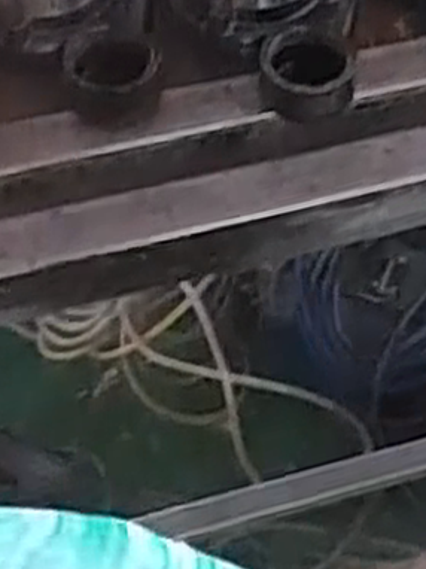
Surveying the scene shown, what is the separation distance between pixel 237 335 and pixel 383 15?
2.421 feet

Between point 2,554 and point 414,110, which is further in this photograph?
point 414,110

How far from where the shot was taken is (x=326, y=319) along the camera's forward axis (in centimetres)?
135.0

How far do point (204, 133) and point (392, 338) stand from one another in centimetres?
70.7

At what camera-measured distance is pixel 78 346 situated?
1.375 meters

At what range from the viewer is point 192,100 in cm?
65.8

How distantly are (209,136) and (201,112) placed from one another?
0.016 meters

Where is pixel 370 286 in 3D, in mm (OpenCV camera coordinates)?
(187, 2, 1330)

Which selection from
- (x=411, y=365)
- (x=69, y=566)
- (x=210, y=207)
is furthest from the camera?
(x=411, y=365)

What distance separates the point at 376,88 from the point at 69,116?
0.597ft

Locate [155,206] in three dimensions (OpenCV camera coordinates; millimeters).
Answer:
(-32, -44, 627)

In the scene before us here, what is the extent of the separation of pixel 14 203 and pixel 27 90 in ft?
0.229

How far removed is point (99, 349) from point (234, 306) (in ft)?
0.556

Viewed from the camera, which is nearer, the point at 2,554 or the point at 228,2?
the point at 2,554

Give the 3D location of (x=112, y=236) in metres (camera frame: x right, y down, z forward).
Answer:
(-0.054, -0.027, 0.616)

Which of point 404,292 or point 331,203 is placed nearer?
point 331,203

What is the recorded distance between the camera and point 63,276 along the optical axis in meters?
0.630

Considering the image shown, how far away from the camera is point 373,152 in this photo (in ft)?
2.088

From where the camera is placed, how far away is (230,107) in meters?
0.660

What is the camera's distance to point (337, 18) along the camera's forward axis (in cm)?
66.0

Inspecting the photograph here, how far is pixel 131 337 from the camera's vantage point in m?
1.316

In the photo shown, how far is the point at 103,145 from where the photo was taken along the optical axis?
0.649 metres

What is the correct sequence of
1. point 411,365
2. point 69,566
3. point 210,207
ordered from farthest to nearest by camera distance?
point 411,365 > point 210,207 > point 69,566
